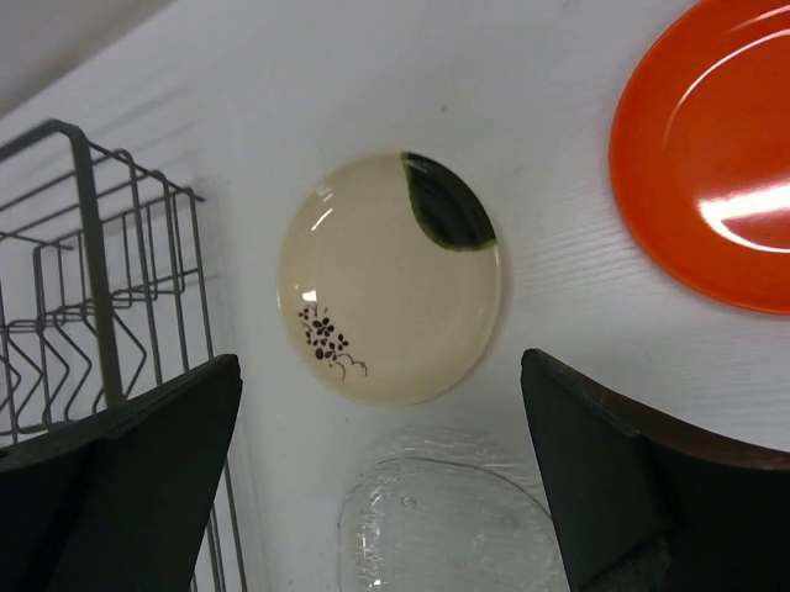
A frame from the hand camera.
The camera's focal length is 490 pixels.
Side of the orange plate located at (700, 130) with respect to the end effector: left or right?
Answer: right
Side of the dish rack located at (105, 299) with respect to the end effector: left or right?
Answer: left
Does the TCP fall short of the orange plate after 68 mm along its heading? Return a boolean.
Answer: true
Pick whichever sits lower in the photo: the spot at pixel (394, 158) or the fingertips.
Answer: the fingertips
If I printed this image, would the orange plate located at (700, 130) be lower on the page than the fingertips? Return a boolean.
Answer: false
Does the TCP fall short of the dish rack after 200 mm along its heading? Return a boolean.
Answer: false
